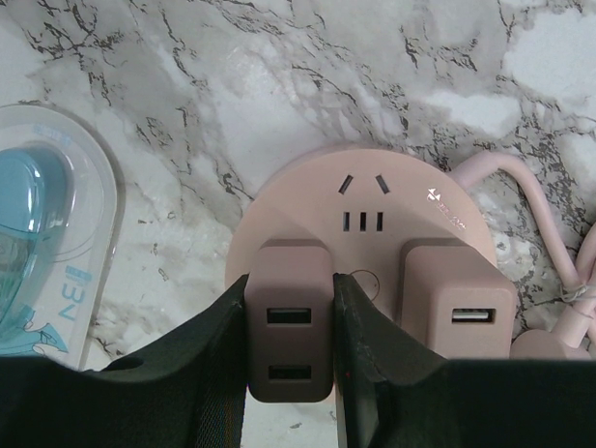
[request] In this photo, does the mauve-brown plug @ (291, 324) lie less than 20 cm from the point the shot was taken from?
[reply] yep
[request] In this photo, does pixel (193, 410) lie less than 5 cm from the point the shot was taken from?
[reply] nope
[request] In this photo, does the dusty-pink round socket @ (385, 201) lie less than 30 cm from the point the shot was taken from?
[reply] yep
[request] In this photo, does pixel (73, 134) lie less than 30 cm from the point the shot was taken from?
[reply] yep
[request] In this photo, does pixel (434, 303) lie less than 8 cm from the point the shot was taken from?
[reply] nope
[request] In this photo, does pixel (64, 76) lie less than 9 cm from the point the shot was taken from?
[reply] nope
[request] Estimate depth: pixel (283, 379). Report lengths in centimetres.
[reply] 12.5 cm
